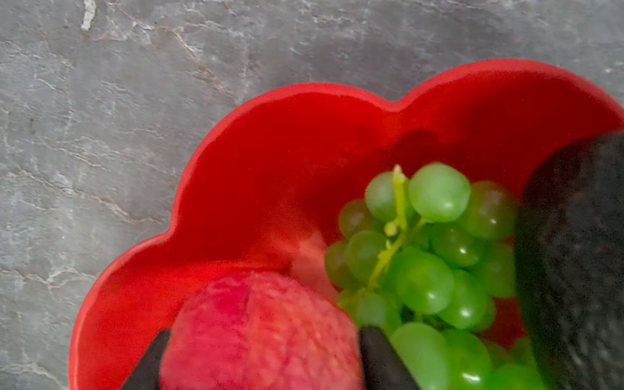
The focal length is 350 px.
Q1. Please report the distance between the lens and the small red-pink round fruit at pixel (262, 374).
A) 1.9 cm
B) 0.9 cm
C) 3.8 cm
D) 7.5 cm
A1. D) 7.5 cm

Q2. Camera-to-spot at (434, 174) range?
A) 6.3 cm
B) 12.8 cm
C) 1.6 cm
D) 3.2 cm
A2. B) 12.8 cm

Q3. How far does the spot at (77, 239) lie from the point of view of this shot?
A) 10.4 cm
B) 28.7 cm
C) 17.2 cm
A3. C) 17.2 cm

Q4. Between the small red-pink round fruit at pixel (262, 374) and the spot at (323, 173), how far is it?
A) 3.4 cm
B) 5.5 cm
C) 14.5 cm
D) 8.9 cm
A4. D) 8.9 cm

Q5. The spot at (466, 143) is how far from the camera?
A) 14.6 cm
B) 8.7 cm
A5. A) 14.6 cm

